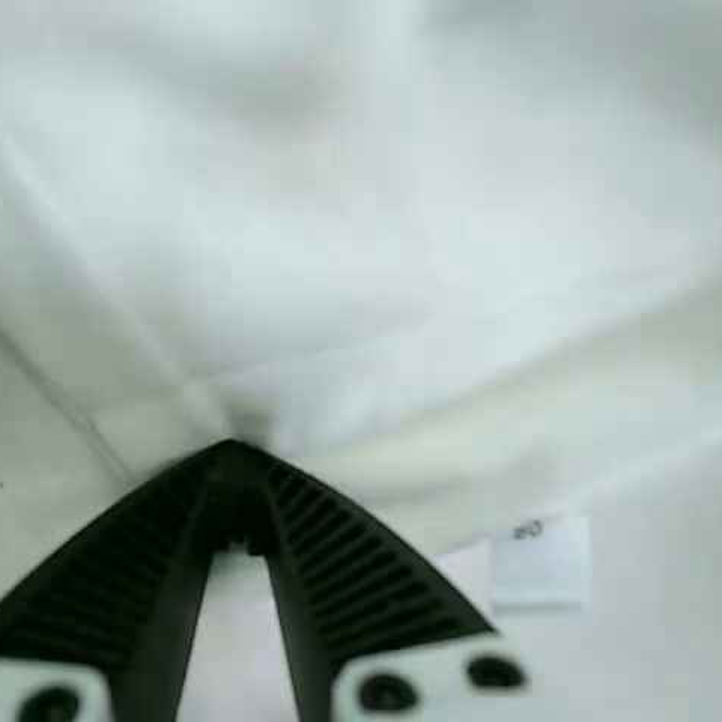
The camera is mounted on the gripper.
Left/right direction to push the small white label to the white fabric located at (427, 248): left.
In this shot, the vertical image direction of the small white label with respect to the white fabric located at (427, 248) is down.
